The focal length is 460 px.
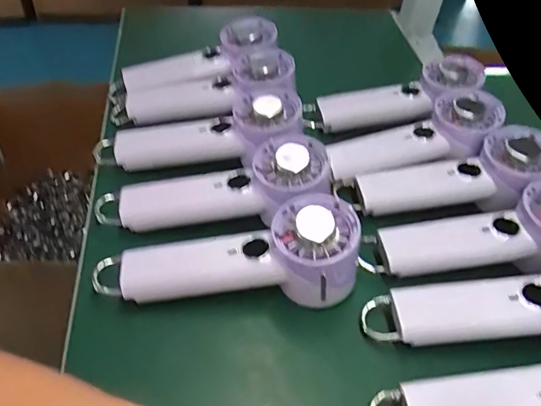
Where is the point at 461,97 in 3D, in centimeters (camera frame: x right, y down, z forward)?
(18.6, -10.3, 45.2)

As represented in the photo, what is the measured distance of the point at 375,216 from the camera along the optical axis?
41.6cm

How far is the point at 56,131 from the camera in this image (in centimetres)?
103.4

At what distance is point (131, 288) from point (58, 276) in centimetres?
42.8

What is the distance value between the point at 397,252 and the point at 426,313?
2.14 inches

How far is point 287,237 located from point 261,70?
0.200 meters

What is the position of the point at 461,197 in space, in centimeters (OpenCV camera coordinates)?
(17.1, -0.5, 41.5)

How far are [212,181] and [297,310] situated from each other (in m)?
0.125

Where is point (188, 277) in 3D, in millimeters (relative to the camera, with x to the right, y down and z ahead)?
(-60, 54, 337)

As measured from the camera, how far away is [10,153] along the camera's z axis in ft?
3.511

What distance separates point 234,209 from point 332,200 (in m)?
0.087

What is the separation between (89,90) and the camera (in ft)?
3.065

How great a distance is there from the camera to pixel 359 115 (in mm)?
488

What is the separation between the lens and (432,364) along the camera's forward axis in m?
0.331

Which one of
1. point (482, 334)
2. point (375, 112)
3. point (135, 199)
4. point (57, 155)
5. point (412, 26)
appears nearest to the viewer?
point (482, 334)

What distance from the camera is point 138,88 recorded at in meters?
0.488

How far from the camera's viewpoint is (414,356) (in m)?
0.336

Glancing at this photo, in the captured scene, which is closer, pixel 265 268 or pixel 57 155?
pixel 265 268

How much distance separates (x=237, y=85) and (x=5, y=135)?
30.81 inches

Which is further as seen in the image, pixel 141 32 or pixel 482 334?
pixel 141 32

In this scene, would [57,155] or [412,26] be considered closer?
[412,26]

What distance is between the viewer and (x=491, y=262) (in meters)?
0.368

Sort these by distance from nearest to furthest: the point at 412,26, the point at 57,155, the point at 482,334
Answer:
the point at 482,334, the point at 412,26, the point at 57,155
